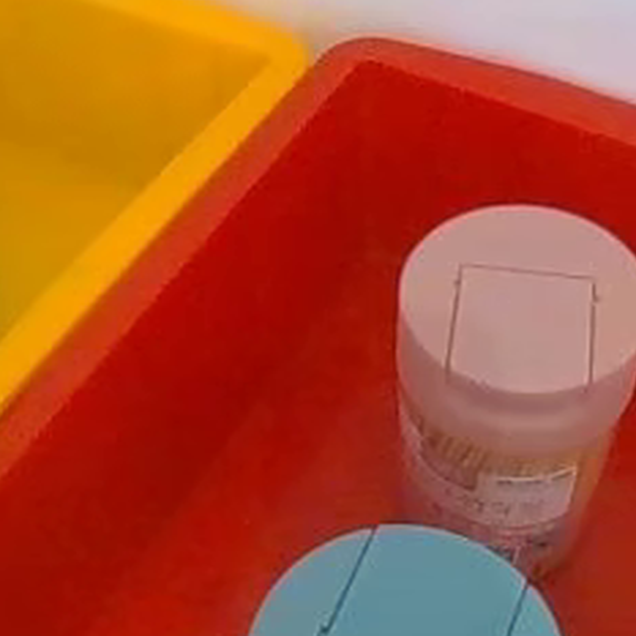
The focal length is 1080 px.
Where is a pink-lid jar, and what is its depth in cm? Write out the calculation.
Position in the image: (522, 298)
Opposite edges: (398, 333), (616, 421)
Apparent span = sqrt((616 - 398)^2 + (421 - 333)^2) = 235 px
Real span ≈ 4.6 cm
Depth = focal length * real span / apparent span = 1080 * 4.6 / 235 = 21.1 cm
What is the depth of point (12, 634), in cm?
22.5
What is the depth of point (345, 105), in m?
0.275
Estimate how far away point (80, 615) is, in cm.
25.0
